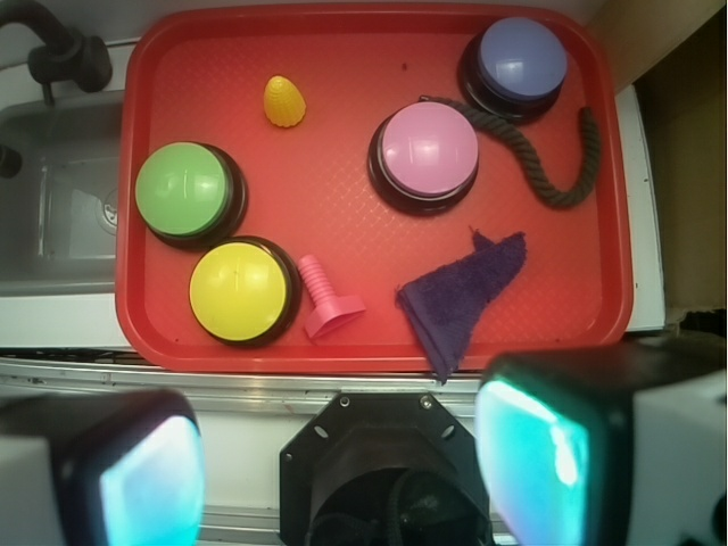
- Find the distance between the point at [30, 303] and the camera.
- about 295 mm
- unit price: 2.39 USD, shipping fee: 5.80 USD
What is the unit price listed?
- 2.39 USD
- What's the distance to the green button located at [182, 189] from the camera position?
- about 270 mm
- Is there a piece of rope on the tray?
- Yes, there is.
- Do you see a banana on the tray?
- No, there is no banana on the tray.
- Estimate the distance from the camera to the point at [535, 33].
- about 286 mm
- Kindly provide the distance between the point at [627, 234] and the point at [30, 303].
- about 499 mm
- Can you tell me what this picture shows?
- A red tray beside a sink holds four round coloured buttons, a dark rope, a purple cloth, a pink toy bolt and a small yellow egg-shaped object, with gripper parts at the bottom of the view.
